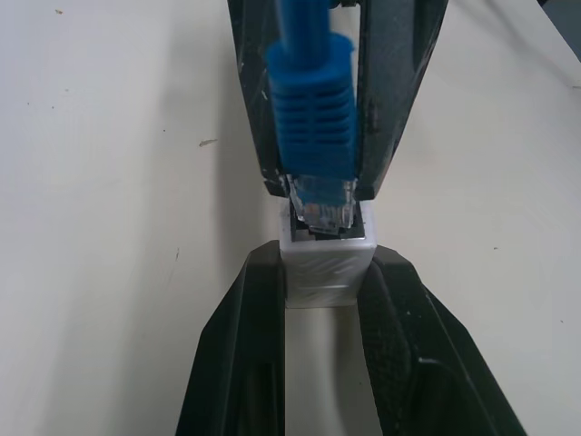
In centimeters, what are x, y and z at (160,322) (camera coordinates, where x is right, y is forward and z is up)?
(-3.6, 9.7, -2.8)

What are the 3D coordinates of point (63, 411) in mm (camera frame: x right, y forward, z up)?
(-55, 86, -47)

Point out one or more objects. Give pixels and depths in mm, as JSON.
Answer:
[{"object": "white coupler", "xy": [328, 263], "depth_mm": 79}]

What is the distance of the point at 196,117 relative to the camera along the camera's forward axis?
14.0 centimetres

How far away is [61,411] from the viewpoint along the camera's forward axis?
0.09 metres

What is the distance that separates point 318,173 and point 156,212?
7.3 cm

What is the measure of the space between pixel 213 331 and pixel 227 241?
46 millimetres

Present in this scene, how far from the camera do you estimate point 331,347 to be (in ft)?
0.31

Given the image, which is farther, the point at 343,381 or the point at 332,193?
the point at 343,381

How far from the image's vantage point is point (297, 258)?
0.08 m

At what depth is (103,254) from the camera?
0.352 feet

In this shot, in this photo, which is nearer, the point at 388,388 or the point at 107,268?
the point at 388,388

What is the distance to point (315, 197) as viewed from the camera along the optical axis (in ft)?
0.22

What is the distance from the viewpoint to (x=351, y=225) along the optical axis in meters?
0.08

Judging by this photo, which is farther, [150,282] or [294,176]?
[150,282]

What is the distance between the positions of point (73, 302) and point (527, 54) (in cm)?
21.8

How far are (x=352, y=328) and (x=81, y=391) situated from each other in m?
0.07

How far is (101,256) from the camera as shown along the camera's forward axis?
10.7cm
